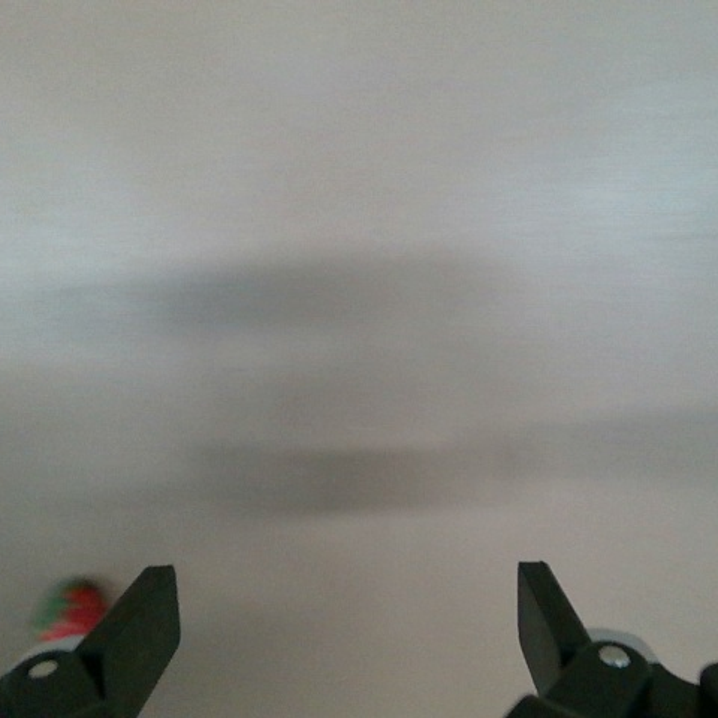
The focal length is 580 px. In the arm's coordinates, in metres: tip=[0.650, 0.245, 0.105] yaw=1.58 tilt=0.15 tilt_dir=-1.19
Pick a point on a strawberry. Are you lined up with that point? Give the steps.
Strawberry: at (72, 606)
Where the gripper would land: (393, 451)
Error right in the picture ≈ -0.159 m
Error up in the picture ≈ -0.079 m
Picture right, in the arm's axes = (cos(yaw), sin(yaw)) = (cos(1.58), sin(1.58)) = (-0.009, 1.000)
Picture up, in the arm's axes = (-sin(yaw), cos(yaw)) = (-1.000, -0.009)
Move = error right × picture right + error up × picture up = -0.159 × (-0.009, 1.000) + (-0.079) × (-1.000, -0.009) = (0.080, -0.158) m
Target = tip + move = (0.650, 0.245) + (0.080, -0.158) = (0.730, 0.087) m
Distance to move = √(0.080² + (-0.158)²) = 0.177 m
Lined up (within 0.02 m)? 0.177 ≥ 0.02, so no
